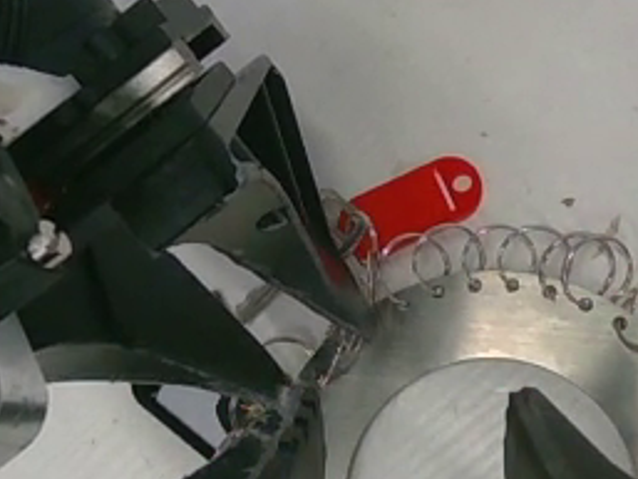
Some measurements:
Would you mind estimating how wide the red tag at column 445, row 192 is? About 0.8 inches
Quick one: depth of the red tag at column 445, row 192? About 12.1 inches
What's the overall length of the red tag at column 445, row 192? About 1.5 inches
